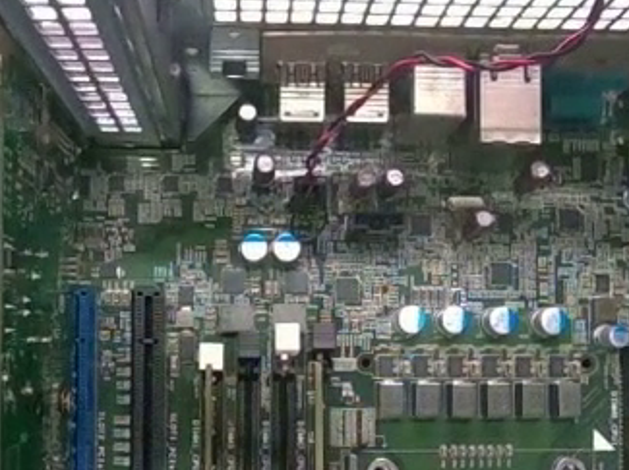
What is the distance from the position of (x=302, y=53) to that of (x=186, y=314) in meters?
0.08

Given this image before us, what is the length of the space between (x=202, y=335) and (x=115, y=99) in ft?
0.23

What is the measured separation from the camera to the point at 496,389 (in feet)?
0.72

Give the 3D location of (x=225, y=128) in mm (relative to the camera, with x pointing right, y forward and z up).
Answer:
(-27, 233, 31)

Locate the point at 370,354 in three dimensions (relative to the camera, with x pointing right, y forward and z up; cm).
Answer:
(1.6, 22.5, -3.6)

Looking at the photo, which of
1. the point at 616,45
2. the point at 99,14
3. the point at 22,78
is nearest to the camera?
the point at 99,14

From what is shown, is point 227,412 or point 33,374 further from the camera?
point 227,412

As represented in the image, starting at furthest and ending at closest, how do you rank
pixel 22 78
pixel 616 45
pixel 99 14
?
1. pixel 616 45
2. pixel 22 78
3. pixel 99 14

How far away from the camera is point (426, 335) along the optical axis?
0.23m

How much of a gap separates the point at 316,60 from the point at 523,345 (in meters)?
0.10

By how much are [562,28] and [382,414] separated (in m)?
0.11

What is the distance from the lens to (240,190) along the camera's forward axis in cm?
23.0

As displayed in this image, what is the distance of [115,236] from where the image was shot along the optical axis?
0.737ft

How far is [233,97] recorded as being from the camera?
0.23 meters

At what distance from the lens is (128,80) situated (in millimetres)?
178

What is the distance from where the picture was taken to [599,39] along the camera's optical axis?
0.21 m

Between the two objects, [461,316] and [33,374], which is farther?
[461,316]

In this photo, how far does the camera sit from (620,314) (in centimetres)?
23.4

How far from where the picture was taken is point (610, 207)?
239mm

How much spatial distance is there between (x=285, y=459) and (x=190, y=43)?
117 mm

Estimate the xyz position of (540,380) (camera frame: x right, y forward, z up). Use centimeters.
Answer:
(6.7, 22.7, -4.3)

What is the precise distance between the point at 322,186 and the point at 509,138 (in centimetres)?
5.1

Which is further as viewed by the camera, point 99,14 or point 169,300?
point 169,300
